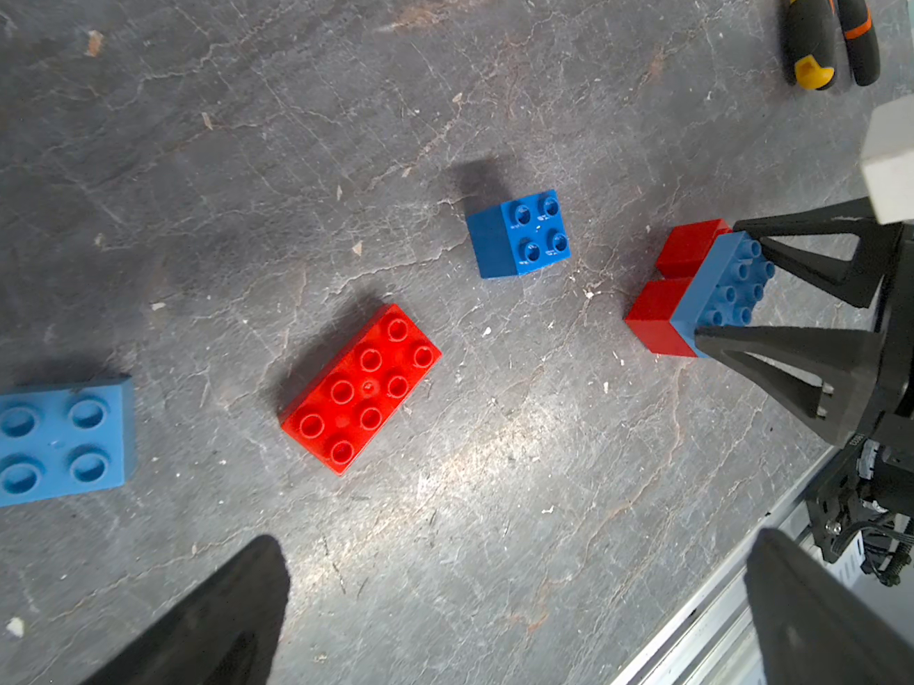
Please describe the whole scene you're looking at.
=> I see a grey, marbled surface with a red brick and a smaller blue brick lying separately, and part of another blue brick at the left edge. On the right, a black robot gripper is around a stack with a blue brick on top of red ones. Black and orange handles with a yellow part poke in at the top right, and two blurry dark shapes are at the bottom edge.
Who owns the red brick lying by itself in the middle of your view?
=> I can't tell who owns it from a photo.
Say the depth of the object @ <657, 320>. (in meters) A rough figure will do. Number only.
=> 0.27
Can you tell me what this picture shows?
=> It shows red and blue toy building bricks on a grey, cracked-looking surface, with a black robot gripper around a small stack of bricks on the right.
